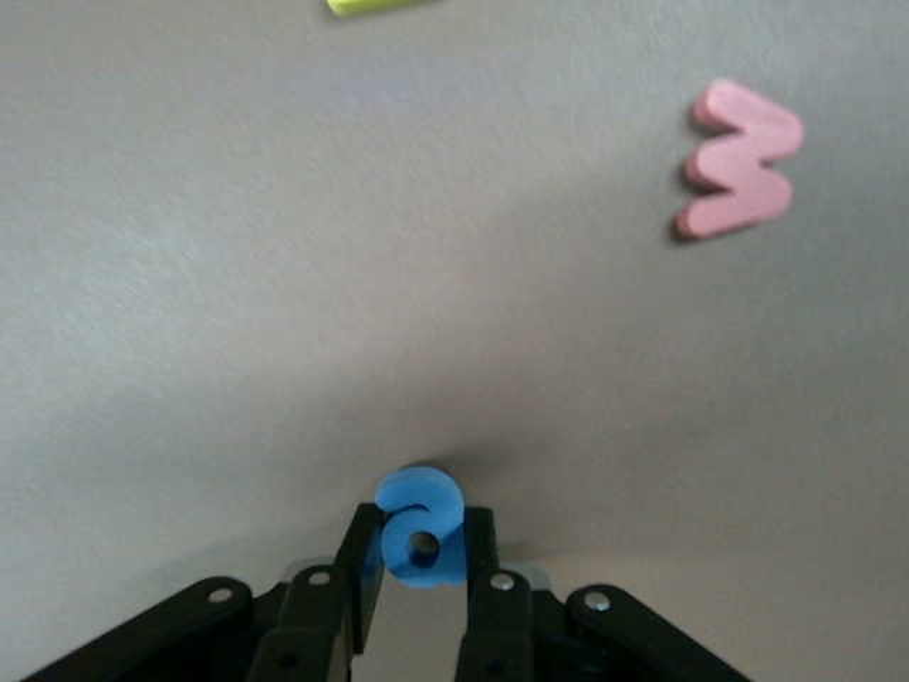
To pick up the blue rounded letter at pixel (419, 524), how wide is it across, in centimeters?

2.2

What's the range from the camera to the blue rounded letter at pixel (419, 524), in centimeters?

14.9

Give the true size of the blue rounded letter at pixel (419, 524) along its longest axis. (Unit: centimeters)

3.2

